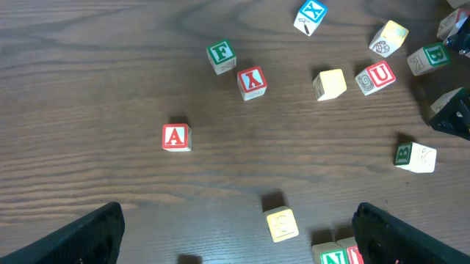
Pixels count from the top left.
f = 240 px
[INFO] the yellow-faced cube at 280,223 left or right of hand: Right
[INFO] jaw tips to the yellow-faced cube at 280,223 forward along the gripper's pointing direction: 0.125 meters
